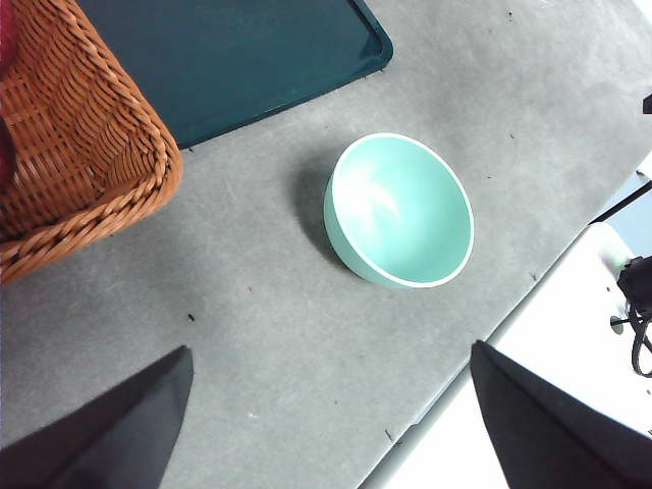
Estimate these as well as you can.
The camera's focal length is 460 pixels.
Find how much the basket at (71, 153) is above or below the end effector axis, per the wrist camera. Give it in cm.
Up by 2 centimetres.
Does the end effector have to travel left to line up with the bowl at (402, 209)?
No.
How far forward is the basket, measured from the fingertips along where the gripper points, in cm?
19 centimetres.
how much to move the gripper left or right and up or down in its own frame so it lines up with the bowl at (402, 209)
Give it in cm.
Right by 6 centimetres and down by 4 centimetres.
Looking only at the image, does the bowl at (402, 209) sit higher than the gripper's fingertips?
Yes.
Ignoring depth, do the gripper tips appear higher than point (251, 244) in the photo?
No.
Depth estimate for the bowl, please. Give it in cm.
40 centimetres.
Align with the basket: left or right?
Left.
